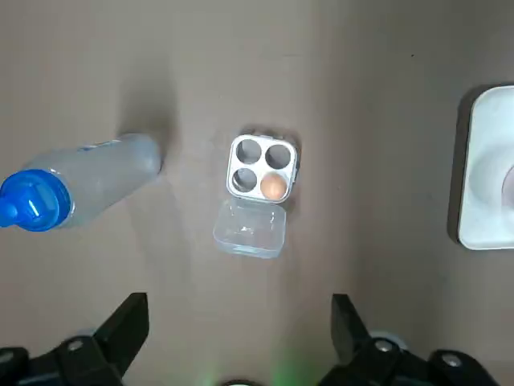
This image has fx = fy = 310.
Let's figure out how wide the egg carton located at (258,156) is. Answer in centimeters.
Answer: roughly 10.9 cm
How wide do my fingers need to spread to hold the brown egg (centimeters)?
Answer: About 4.0 cm across.
The brown egg located at (274,186) from the egg carton located at (258,156), distance (centimeters)?
Answer: Roughly 6.2 cm.
